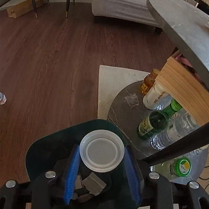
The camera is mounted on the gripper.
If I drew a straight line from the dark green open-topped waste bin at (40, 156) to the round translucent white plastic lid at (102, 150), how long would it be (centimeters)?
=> That's roughly 23.3 centimeters.
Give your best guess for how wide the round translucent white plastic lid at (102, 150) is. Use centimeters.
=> Around 4.1 centimeters, I'd say.
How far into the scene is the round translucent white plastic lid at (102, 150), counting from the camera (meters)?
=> It's 0.127 meters away.
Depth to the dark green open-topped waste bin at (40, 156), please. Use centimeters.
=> It's roughly 29.6 centimeters from the lens.
